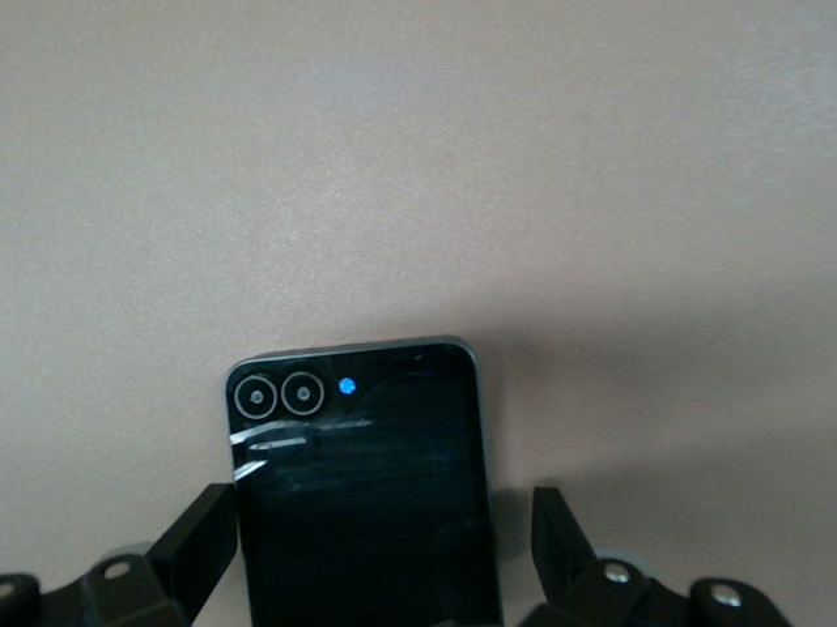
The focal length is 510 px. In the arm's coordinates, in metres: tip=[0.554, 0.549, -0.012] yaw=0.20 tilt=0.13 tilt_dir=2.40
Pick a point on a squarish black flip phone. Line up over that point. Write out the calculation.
Squarish black flip phone: pixel (360, 483)
Where the gripper would land: (388, 499)
Offset right in the image ≈ -0.003 m
Offset up in the image ≈ 0.015 m
Image right, in the arm's axes = (cos(yaw), sin(yaw)) = (cos(0.20), sin(0.20)) = (0.980, 0.199)
Image up, in the arm's axes = (-sin(yaw), cos(yaw)) = (-0.199, 0.980)
Move = offset right × image right + offset up × image up = -0.003 × (0.980, 0.199) + 0.015 × (-0.199, 0.980) = (-0.006, 0.014) m
New position = tip + move = (0.554, 0.549) + (-0.006, 0.014) = (0.548, 0.563) m
Length of the move = √((-0.006)² + 0.014²) = 0.015 m
Lined up to begin with (within 0.02 m)? 0.015 < 0.02, so yes
